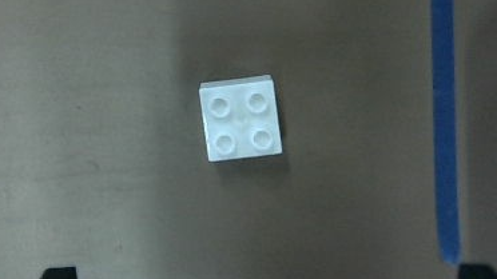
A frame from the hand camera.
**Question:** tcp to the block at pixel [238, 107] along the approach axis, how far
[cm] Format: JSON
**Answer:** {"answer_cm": 10.6}

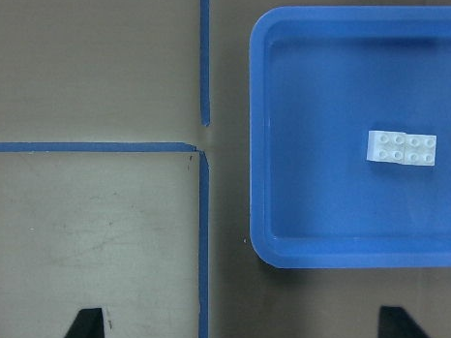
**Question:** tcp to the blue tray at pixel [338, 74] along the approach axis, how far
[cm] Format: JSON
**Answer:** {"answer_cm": 33.7}

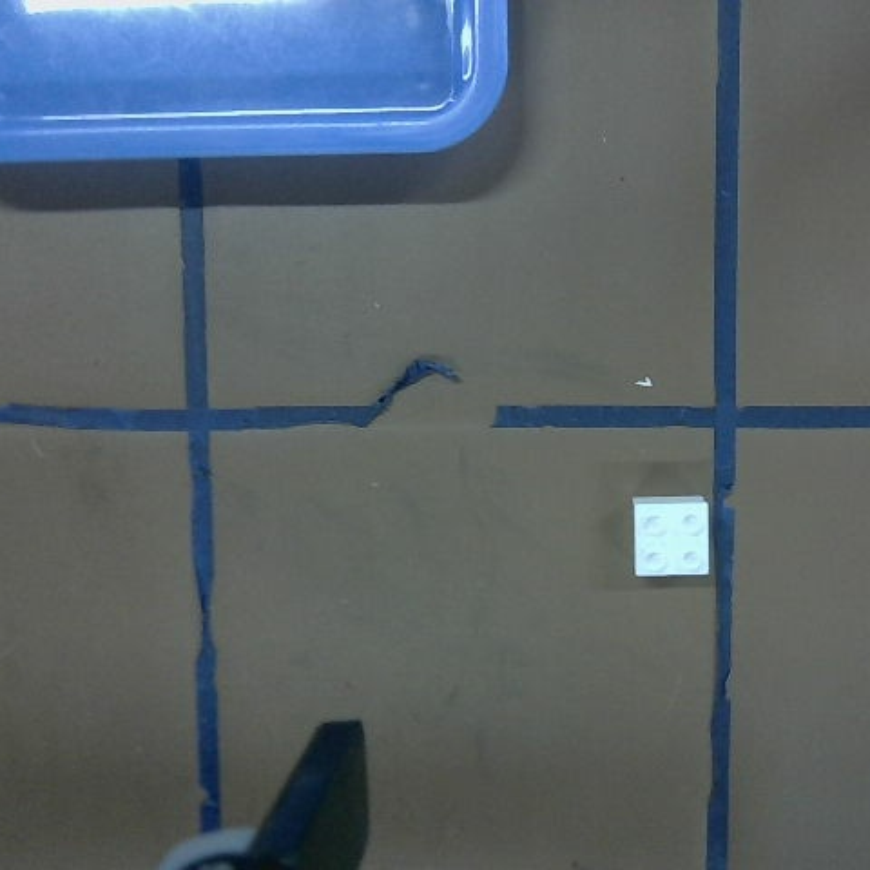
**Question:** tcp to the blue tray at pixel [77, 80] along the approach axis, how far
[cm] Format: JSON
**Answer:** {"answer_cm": 23.0}

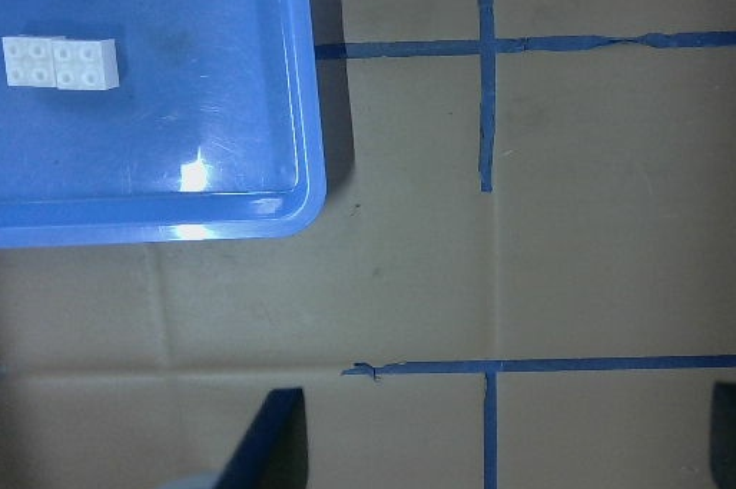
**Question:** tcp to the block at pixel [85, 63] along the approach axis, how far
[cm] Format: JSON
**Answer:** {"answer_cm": 28.0}

